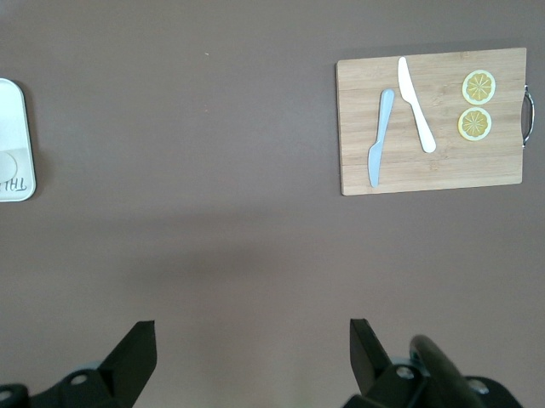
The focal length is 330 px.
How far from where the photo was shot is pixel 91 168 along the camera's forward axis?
0.61 metres

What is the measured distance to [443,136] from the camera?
592 mm

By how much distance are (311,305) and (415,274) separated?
212 mm

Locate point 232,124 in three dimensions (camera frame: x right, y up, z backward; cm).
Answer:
(-7.6, 14.8, -60.1)

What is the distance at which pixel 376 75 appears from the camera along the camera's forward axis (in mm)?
578

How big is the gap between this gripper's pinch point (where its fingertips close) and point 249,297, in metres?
0.50

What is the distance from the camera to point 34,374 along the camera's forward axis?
668 millimetres

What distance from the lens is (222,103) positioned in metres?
0.60

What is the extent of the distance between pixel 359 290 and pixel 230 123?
1.320 ft

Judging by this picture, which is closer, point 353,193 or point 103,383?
point 103,383

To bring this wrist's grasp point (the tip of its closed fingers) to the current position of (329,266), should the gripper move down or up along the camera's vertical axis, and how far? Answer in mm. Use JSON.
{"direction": "down", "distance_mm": 58}

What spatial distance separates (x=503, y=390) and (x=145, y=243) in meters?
0.62

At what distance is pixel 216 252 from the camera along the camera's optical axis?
633 millimetres

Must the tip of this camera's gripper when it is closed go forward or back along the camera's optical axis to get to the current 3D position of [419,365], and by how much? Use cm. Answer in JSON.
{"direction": "back", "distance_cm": 5.4}

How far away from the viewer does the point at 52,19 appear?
1.896ft

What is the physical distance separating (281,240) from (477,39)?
504 millimetres

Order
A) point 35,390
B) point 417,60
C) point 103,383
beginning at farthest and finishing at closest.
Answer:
point 35,390, point 417,60, point 103,383

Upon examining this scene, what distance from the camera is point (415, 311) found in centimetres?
64.7

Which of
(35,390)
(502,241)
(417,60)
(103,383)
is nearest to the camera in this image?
(103,383)

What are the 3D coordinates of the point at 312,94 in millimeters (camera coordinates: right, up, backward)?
(69, 200, -593)

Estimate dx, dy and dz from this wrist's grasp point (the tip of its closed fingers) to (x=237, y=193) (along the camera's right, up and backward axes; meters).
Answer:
(-0.059, 0.082, -0.454)

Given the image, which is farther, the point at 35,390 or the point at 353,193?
the point at 35,390

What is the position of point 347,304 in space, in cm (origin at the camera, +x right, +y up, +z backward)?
(14.4, -19.5, -64.5)

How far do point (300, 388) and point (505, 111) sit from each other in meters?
0.66

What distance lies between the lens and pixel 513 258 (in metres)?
0.63

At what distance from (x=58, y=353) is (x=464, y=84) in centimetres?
93.6
